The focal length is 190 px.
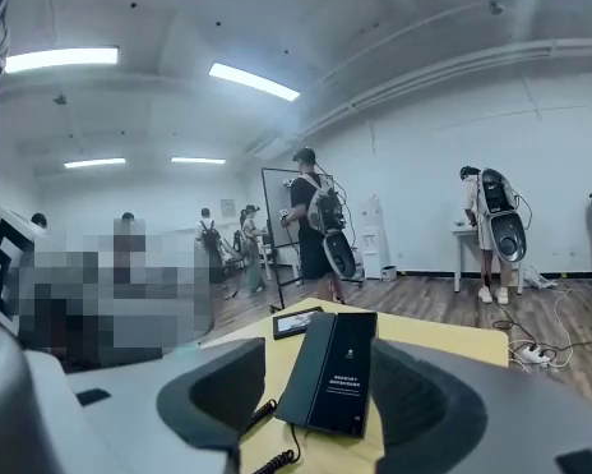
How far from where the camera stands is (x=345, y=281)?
9.786 feet

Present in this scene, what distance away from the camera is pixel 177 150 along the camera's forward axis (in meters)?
4.221

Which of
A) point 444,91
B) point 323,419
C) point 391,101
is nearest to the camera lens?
point 323,419

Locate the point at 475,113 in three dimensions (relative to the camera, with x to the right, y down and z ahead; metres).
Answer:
(2.324, -1.721, 1.702)

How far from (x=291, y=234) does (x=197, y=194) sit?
152.12 inches

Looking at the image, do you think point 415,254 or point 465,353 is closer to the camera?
point 465,353

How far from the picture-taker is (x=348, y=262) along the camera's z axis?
1.649 metres

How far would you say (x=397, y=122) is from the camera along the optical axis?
8.407 feet

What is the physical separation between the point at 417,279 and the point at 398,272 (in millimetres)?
388

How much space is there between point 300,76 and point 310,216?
8.684 feet

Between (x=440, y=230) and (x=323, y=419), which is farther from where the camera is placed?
(x=440, y=230)

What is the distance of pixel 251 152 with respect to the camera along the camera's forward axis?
4.353 meters

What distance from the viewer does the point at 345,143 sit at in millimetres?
3317

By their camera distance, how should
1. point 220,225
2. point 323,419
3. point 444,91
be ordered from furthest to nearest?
point 220,225
point 444,91
point 323,419

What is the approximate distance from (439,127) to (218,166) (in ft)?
17.484

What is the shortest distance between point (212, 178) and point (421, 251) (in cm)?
538.6

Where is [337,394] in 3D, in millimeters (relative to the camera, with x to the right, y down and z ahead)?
(49, 203, 201)

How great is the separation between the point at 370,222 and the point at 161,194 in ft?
15.914

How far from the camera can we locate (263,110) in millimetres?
3372

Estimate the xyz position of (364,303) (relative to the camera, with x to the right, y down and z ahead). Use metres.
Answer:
(0.790, 0.776, 2.079)

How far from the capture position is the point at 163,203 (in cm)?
439.0

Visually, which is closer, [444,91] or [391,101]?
[444,91]

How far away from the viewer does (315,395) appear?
0.210 meters
